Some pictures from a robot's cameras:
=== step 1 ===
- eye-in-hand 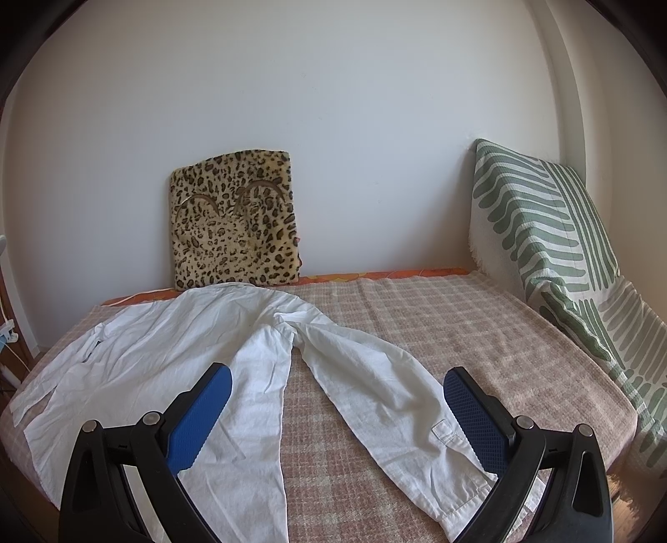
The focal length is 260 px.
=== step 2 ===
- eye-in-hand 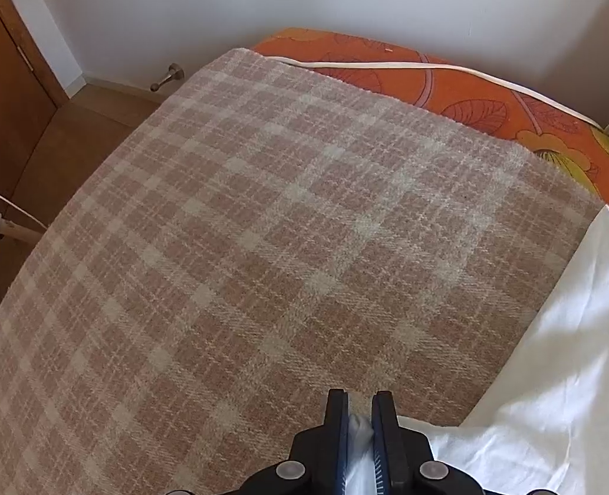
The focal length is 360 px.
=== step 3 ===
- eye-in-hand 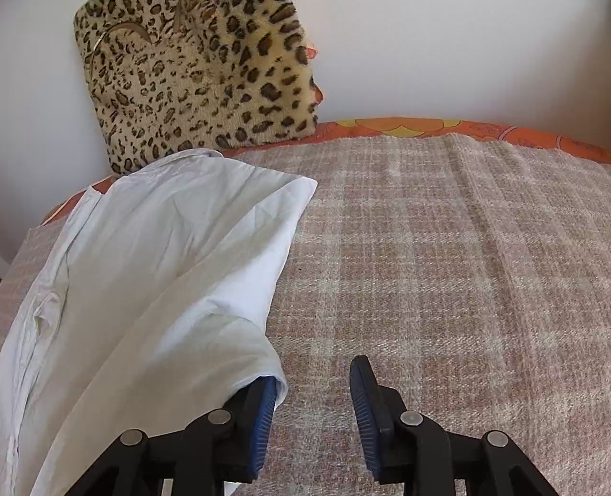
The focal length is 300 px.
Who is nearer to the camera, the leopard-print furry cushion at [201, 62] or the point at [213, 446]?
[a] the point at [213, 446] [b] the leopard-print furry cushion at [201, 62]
[a] the point at [213, 446]
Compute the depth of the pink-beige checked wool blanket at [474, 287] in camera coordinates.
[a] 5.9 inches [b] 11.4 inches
[a] 5.9 inches
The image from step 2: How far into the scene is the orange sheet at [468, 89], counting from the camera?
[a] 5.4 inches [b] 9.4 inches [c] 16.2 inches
[b] 9.4 inches
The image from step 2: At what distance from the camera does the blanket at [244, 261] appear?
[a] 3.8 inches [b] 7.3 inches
[b] 7.3 inches
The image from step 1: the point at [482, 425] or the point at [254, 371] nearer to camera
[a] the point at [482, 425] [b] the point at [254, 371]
[a] the point at [482, 425]
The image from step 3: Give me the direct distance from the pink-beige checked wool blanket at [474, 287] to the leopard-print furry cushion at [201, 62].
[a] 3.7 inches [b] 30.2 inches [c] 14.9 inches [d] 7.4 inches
[c] 14.9 inches
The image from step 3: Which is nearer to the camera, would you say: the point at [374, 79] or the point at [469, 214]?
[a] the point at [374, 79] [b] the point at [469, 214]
[b] the point at [469, 214]
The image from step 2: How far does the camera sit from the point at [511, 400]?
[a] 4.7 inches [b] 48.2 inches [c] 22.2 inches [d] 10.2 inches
[a] 4.7 inches
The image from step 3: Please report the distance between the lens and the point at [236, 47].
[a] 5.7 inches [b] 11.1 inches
[b] 11.1 inches
